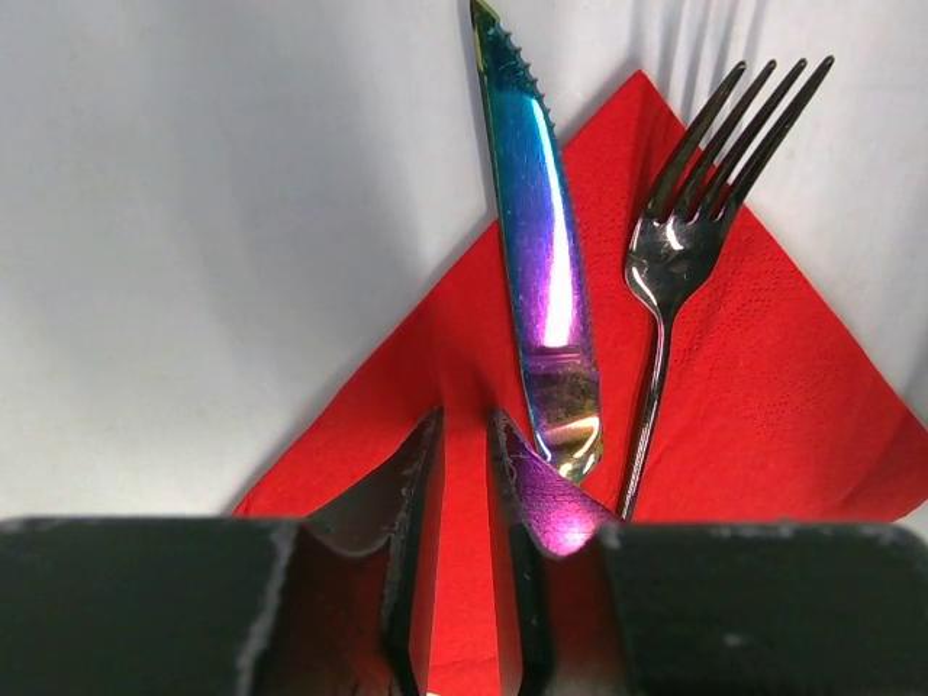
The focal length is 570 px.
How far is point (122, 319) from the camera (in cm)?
12.2
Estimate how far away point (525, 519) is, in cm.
7.8
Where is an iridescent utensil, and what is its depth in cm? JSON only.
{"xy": [548, 300], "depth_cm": 13.1}
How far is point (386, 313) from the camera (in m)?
0.13
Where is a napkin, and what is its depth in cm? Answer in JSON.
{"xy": [780, 424], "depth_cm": 17.6}
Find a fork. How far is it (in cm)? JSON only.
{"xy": [685, 224], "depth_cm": 12.7}
